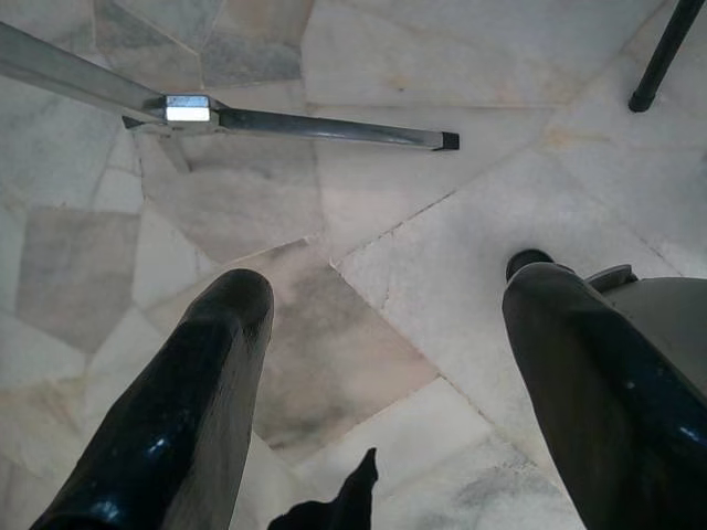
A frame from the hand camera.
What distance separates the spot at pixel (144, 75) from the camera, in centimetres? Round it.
Around 70 cm.
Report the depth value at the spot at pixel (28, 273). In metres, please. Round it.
Around 0.83 m.
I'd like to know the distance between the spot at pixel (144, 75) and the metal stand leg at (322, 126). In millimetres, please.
Around 412 mm.
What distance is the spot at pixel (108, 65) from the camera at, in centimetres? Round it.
Around 71 cm.
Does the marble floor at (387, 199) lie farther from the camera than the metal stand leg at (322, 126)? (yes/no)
Yes.
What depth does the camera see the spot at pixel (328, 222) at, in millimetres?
Around 652 mm.
